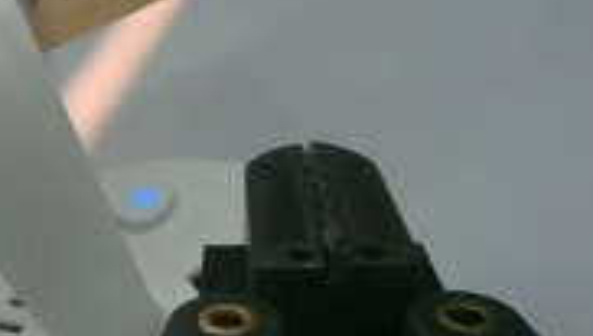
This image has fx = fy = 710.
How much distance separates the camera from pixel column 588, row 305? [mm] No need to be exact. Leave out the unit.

173

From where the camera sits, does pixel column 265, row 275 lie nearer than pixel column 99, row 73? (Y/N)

Y.

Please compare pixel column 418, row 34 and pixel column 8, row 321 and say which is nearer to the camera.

pixel column 8, row 321

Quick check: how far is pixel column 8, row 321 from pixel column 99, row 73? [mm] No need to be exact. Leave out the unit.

139

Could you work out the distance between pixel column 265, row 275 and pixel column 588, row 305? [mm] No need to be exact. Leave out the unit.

121

